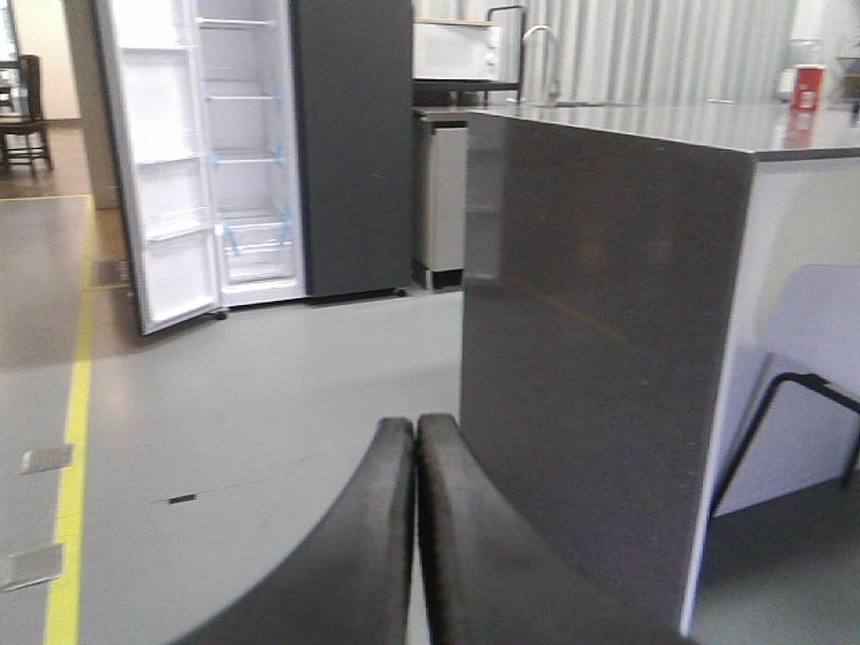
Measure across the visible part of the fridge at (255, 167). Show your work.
Actual size ≈ 117.8 cm
Opposite edges: (117, 167), (409, 167)
Size in the image = 409 - 117 = 292 px
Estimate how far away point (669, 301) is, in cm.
105.1
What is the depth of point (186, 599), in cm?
133.6
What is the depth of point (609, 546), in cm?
129.5
